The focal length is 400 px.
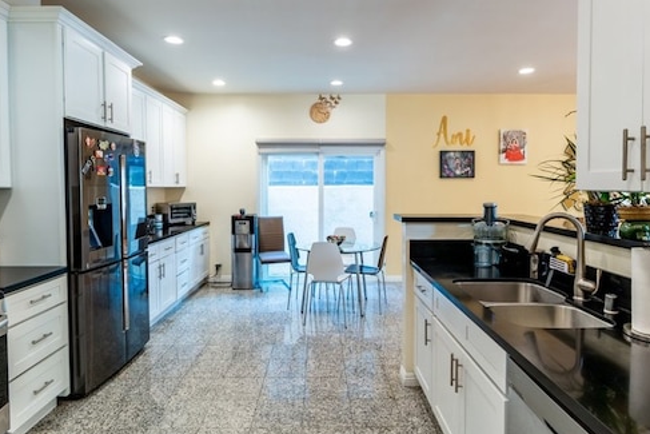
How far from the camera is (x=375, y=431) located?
2.29 m

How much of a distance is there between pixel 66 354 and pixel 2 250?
75 cm

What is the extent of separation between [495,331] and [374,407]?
1.44m

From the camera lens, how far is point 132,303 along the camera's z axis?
3112mm

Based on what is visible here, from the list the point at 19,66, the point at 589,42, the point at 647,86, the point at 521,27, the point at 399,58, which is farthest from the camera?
the point at 399,58

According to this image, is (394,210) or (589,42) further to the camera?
(394,210)

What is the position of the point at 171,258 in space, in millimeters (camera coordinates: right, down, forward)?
(-1631, 434, 4294)

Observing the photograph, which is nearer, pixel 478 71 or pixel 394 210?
pixel 478 71

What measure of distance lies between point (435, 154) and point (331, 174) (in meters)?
1.50

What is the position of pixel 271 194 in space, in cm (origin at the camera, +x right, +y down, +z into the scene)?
(-77, -33, 576)

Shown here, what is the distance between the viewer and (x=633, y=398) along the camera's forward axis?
0.93 m

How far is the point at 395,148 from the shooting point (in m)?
5.64

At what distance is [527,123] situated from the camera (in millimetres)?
5651

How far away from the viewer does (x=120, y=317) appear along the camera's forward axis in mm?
2936

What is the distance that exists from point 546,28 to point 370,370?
3076 mm

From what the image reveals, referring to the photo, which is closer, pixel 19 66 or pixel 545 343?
pixel 545 343

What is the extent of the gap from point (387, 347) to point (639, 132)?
2.71m

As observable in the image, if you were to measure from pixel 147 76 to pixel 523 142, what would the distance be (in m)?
5.07

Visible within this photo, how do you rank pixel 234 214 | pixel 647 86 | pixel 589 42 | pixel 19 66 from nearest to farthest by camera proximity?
pixel 647 86 → pixel 589 42 → pixel 19 66 → pixel 234 214

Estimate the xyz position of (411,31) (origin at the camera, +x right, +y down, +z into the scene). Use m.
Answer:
(0.72, -1.55, 3.29)

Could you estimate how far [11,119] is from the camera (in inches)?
94.4

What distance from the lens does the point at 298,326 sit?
399 centimetres

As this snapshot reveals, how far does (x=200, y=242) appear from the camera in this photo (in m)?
5.30
